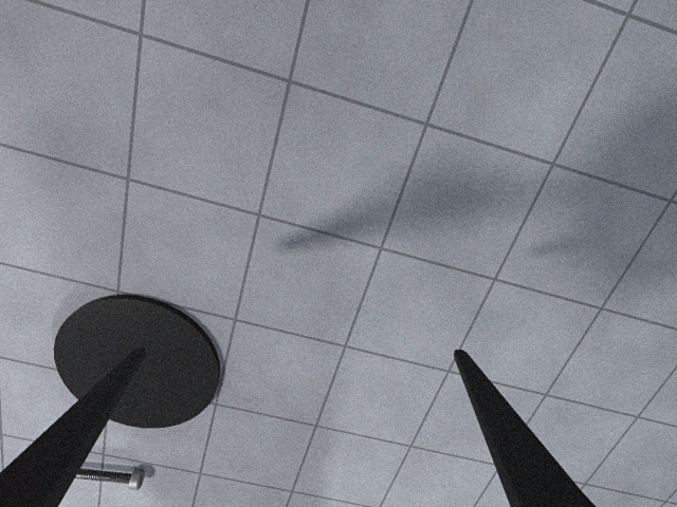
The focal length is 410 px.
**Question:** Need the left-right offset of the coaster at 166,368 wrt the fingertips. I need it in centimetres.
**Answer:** left by 8

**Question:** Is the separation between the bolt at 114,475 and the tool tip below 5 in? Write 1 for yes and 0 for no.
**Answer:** 0

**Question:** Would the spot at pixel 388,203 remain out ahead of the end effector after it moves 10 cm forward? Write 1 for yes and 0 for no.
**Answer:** 0

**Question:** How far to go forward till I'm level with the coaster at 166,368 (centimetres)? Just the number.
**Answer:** 6

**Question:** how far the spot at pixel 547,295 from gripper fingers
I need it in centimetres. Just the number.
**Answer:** 13

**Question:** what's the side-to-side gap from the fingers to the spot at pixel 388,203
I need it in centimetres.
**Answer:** right by 4

